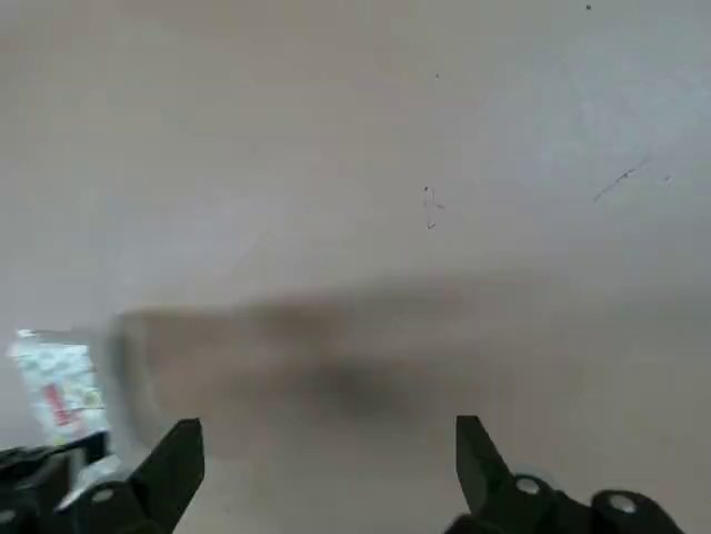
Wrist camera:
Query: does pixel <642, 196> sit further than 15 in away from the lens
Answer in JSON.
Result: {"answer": false}
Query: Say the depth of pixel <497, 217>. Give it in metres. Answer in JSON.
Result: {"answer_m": 0.311}
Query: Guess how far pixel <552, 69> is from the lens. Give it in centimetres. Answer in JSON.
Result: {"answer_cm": 28.9}
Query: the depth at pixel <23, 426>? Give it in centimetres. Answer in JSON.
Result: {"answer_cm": 47.7}
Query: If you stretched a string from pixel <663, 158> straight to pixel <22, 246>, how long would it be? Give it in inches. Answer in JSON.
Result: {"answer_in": 23.2}
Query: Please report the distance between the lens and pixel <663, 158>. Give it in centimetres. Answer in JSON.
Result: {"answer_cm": 27.5}
